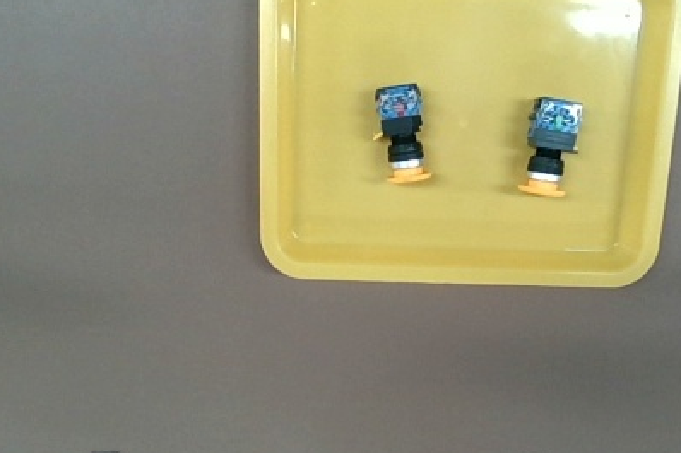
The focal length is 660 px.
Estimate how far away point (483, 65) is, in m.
0.547
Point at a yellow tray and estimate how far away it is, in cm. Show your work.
Position in the image: (493, 31)
Endpoints: (261, 110), (673, 124)
Size in the image = sqrt((673 - 261)^2 + (124 - 110)^2) = 412 px
True size ≈ 33.1 cm
Depth = focal length * true size / size in the image = 660 * 33.1 / 412 = 53.0 cm
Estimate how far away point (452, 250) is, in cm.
57.8
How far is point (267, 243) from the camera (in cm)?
55.3
